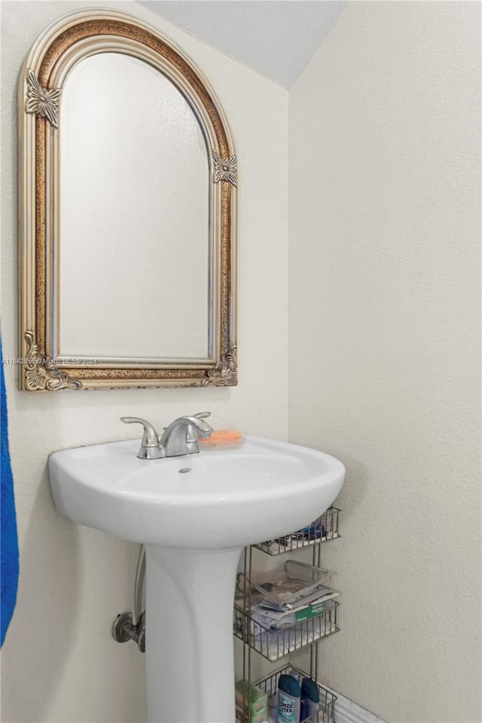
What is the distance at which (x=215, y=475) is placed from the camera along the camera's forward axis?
3.57 ft

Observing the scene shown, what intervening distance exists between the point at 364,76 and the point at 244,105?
1.13 feet

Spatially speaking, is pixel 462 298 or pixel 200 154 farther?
pixel 200 154

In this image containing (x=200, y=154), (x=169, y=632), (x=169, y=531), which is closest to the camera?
(x=169, y=531)

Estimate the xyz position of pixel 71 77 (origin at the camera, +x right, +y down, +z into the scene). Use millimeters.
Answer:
(-375, -630, 1044)

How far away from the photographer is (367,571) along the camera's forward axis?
1269 mm

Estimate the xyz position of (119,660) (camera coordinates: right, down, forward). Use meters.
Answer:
(-0.29, 0.71, 1.12)

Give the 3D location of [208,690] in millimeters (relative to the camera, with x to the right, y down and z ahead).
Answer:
(-66, 665, 951)

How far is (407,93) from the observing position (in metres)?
1.18

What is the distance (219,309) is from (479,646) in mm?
1002

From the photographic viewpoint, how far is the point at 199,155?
127 centimetres

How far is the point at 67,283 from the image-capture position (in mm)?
1044

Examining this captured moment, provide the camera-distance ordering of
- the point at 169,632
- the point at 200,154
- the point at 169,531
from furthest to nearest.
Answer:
the point at 200,154 > the point at 169,632 > the point at 169,531

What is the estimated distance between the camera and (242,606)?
1245mm

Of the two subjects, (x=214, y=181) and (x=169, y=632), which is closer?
(x=169, y=632)

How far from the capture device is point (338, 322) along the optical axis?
4.40 ft

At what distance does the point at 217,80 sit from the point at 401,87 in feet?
1.65

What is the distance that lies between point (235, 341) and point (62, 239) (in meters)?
0.52

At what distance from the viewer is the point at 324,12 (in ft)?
4.36

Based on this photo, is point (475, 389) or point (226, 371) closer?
point (475, 389)

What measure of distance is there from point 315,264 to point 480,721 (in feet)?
3.88

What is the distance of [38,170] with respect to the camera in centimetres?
98

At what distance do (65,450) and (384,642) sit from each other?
94 cm
